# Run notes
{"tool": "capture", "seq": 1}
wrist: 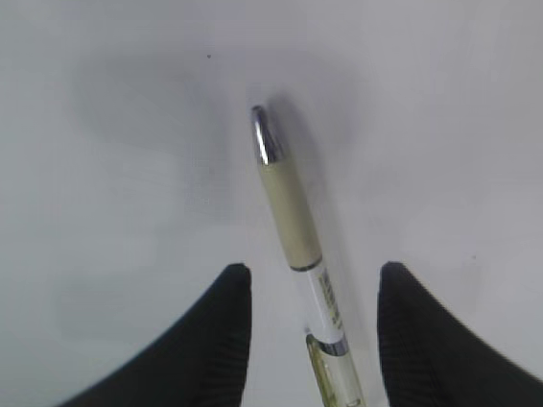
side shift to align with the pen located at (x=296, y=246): Left 0.2 inches.
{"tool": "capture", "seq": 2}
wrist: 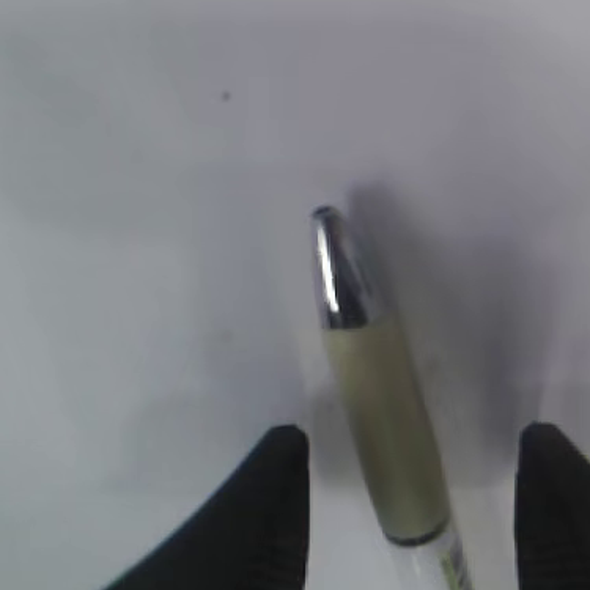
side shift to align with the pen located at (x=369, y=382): Left 0.3 inches.
